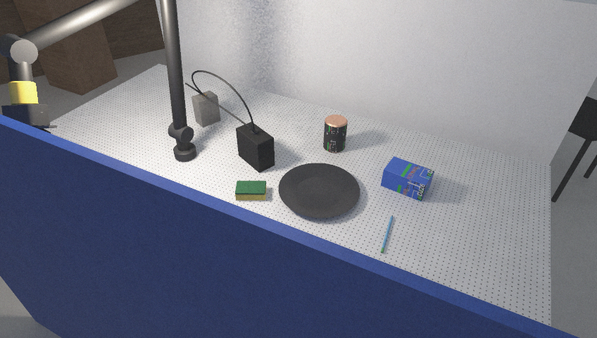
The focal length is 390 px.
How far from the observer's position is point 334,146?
129.1 cm

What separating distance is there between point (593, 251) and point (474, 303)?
2.041m

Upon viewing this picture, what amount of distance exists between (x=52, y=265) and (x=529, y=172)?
1430 millimetres

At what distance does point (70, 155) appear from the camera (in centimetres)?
64.2

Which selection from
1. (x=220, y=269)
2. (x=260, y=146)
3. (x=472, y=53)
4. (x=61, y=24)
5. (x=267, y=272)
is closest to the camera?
(x=267, y=272)

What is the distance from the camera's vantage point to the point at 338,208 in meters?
1.092

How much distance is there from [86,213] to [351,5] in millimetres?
1056

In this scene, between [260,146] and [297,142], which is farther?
[297,142]

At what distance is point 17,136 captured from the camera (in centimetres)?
69.0

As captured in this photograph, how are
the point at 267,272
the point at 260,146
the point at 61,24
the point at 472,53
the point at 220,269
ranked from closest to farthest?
the point at 267,272, the point at 220,269, the point at 61,24, the point at 260,146, the point at 472,53

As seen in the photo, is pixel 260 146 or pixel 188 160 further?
pixel 188 160

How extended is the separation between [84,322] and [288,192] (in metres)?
0.796

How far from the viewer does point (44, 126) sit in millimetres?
849

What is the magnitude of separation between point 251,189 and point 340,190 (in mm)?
262

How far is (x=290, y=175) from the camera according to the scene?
3.918ft

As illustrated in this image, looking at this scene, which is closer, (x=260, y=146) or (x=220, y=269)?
(x=220, y=269)

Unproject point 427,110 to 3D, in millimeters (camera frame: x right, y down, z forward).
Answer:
(473, -215, 1435)

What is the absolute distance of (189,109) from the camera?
1517mm

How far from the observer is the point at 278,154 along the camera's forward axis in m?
1.301

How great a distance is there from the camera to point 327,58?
1500mm

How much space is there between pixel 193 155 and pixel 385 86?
737 millimetres

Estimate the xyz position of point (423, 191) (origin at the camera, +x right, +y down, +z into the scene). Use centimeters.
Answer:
(35.4, 6.3, 110.9)

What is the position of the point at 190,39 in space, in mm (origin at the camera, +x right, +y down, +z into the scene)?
(-485, -580, 1757)
